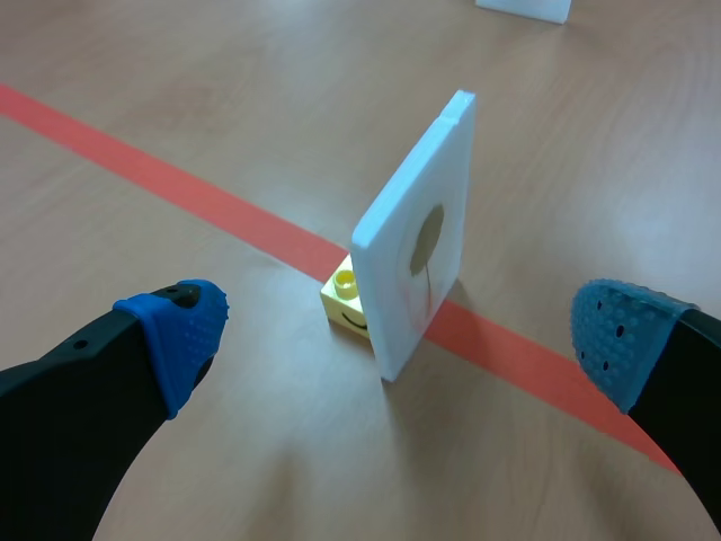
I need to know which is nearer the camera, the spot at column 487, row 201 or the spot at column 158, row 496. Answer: the spot at column 158, row 496
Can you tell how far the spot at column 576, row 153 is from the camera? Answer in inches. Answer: 8.6 inches
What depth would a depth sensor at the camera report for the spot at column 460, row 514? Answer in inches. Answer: 5.3 inches
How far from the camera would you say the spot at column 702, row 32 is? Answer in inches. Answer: 10.5 inches
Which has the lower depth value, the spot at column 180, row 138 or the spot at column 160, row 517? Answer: the spot at column 160, row 517
